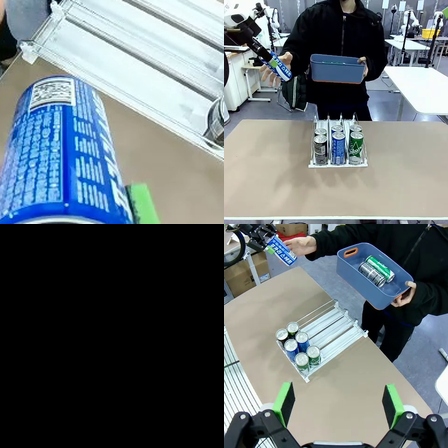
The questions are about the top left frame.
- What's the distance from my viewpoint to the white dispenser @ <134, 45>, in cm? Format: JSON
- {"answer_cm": 59.5}
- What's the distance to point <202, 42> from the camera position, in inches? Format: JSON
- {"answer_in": 23.3}
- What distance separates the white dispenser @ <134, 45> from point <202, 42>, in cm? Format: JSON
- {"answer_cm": 10.0}
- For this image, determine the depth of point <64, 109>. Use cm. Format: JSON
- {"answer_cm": 16.2}
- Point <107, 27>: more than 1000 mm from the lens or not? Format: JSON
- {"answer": false}
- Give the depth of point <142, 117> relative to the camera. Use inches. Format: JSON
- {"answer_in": 22.5}
